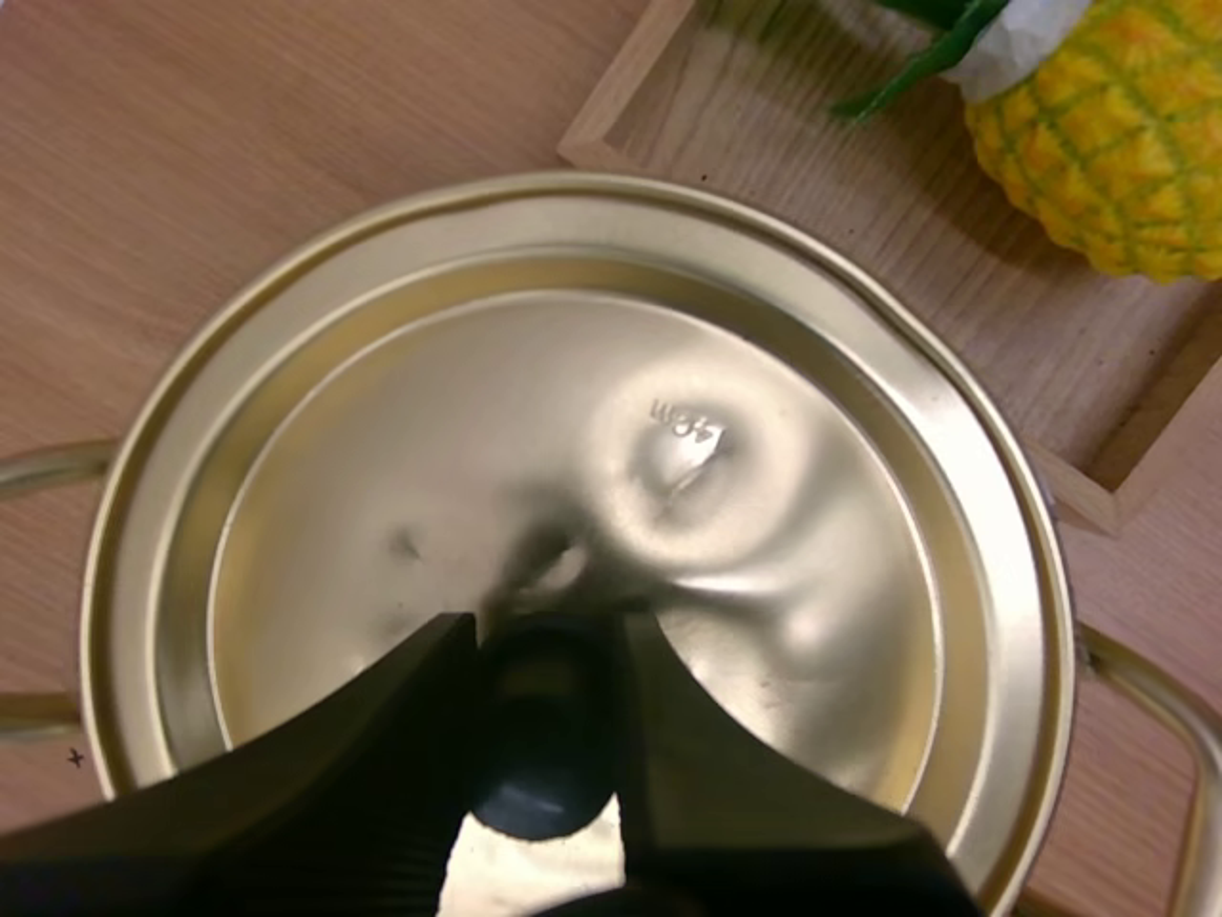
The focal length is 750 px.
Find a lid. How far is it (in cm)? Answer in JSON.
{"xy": [510, 392], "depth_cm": 12.8}
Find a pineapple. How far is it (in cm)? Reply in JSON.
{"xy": [1100, 144], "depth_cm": 13.6}
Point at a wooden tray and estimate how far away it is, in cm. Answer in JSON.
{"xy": [715, 96], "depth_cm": 18.0}
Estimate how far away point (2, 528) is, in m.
0.205
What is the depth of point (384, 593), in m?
0.134
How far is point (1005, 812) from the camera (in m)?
0.122
